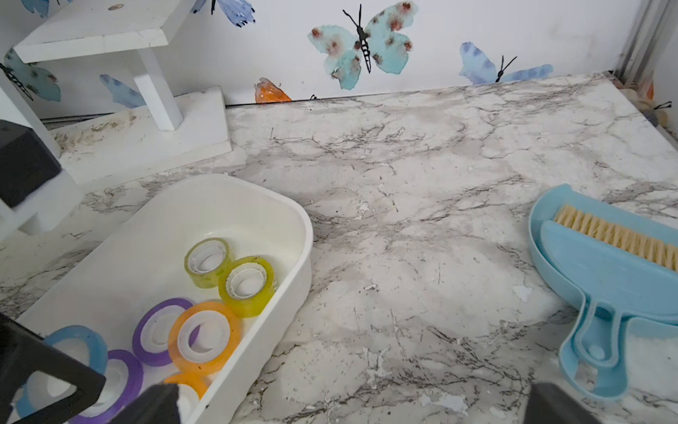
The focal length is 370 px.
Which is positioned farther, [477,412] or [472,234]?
[472,234]

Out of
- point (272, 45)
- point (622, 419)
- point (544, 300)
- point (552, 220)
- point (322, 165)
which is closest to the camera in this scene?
point (622, 419)

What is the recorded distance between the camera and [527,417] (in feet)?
0.32

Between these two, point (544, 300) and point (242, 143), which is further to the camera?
point (242, 143)

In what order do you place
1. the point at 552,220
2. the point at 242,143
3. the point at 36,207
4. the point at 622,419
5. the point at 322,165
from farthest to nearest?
the point at 242,143, the point at 322,165, the point at 552,220, the point at 622,419, the point at 36,207

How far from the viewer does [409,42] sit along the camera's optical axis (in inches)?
19.75

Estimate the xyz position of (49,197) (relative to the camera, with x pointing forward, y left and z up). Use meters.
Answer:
(0.171, 0.135, 0.006)

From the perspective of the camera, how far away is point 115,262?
0.31 meters

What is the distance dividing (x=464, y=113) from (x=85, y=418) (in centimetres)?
47.5

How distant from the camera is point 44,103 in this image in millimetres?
585

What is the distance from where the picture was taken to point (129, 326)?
320 millimetres

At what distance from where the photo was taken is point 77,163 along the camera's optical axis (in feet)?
1.50

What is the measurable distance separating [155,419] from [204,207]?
283mm

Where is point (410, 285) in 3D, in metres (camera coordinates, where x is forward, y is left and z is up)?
(0.319, -0.062, -0.058)

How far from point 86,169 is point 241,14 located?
0.27 m

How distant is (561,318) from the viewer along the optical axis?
0.29 metres

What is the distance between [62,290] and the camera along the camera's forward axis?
28.3 cm

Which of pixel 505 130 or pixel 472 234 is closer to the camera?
pixel 472 234

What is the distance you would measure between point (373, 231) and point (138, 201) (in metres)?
0.28

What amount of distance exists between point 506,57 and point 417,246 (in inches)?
12.99

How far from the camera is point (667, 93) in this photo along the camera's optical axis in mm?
473

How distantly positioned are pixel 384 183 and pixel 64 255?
343 mm

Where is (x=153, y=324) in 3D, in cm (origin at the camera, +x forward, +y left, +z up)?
(31.2, 15.6, -8.8)
